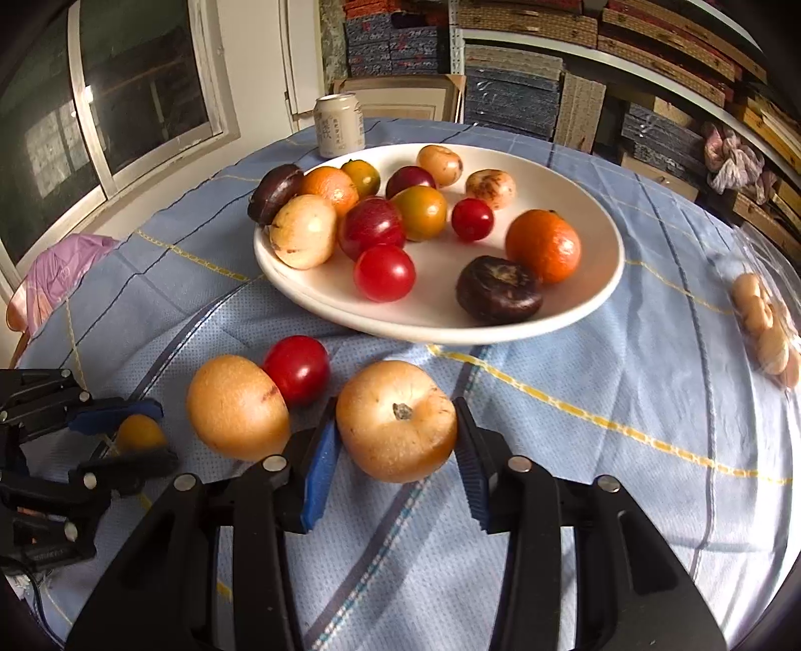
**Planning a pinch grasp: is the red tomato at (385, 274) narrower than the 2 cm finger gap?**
no

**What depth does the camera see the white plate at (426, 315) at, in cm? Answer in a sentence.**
The white plate at (426, 315) lies at roughly 15.8 cm from the camera.

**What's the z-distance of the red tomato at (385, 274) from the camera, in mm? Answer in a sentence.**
The red tomato at (385, 274) is at a depth of 149 mm.

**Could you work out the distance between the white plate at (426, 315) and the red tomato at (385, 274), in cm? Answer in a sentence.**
Measured in 3D, the distance from the white plate at (426, 315) to the red tomato at (385, 274) is 3.0 cm.

